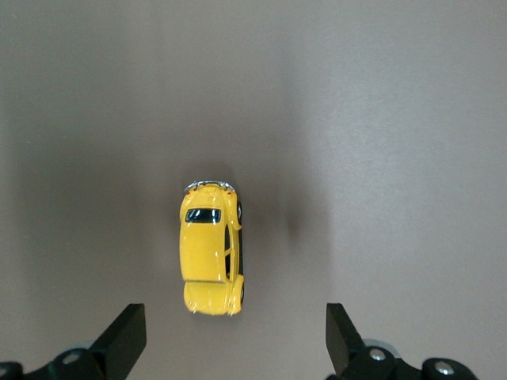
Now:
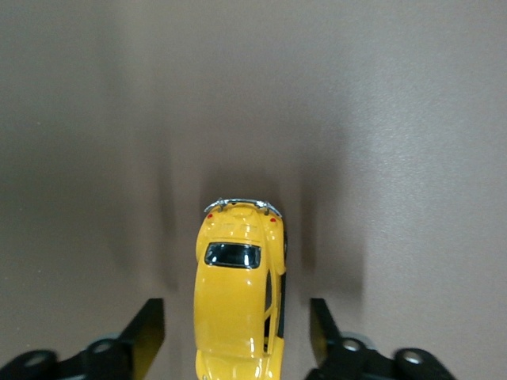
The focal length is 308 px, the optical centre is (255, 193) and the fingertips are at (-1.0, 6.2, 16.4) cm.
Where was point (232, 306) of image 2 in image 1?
[203, 248]
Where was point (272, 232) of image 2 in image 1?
[229, 201]
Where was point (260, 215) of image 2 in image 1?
[221, 191]
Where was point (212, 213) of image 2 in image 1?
[190, 191]
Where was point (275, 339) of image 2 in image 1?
[236, 274]
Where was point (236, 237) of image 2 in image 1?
[205, 205]
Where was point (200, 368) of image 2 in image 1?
[186, 296]
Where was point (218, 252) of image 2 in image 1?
[193, 214]
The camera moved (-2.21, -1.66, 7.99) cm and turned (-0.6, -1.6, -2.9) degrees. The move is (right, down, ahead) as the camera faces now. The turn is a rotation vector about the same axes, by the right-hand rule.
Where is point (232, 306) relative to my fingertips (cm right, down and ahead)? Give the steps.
In image 1: (203, 248)
Lens distortion: small
With the camera's turn undone = (203, 248) rotated by (0.6, 1.6, 2.9) degrees = (209, 242)
Parallax in y = 242 - 306 = -64 px
Pixels from centre = 242 - 193 = 49 px
Depth = (focal length * move down - pixels from centre * move ahead) / parallax = (308 * (-1.66) - 49 * 7.99) / (-64) = (-511.28 - 391.51) / (-64) = -902.79 / (-64) = 14.1 cm
Right of the camera = (x - centre x) * depth / focal length = (232 - 255) * 14.1 / 308 = -1.1 cm
Down from the camera = (y - centre y) * depth / focal length = (306 - 193) * 14.1 / 308 = 5.2 cm
Offset = (right, down, depth) - fingertips = (-1.1, 5.2, 14.1) - (-1.0, 6.2, 16.4) = (-0.1, -1.0, -2.3) cm
Between the fingers? maybe
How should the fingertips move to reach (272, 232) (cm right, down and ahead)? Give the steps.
In image 1: (229, 201)
Lens distortion: small
With the camera's turn undone = (229, 201) rotated by (0.6, 1.6, 2.9) degrees = (237, 197)
Parallax in x = 237 - 272 = -35 px
Pixels from centre = 237 - 255 = -18 px
Depth = (focal length * move right - pixels from centre * move ahead) / parallax = (308 * (-2.21) - (-18) * 7.99) / (-35) = (-680.68 - (-143.82)) / (-35) = -536.86 / (-35) = 15.3 cm
Right of the camera = (x - centre x) * depth / focal length = (272 - 255) * 15.3 / 308 = 0.8 cm
Down from the camera = (y - centre y) * depth / focal length = (232 - 193) * 15.3 / 308 = 1.9 cm
Offset = (right, down, depth) - fingertips = (0.8, 1.9, 15.3) - (-1.0, 6.2, 16.4) = (1.8, -4.3, -1.1) cm
Between the fingers? no
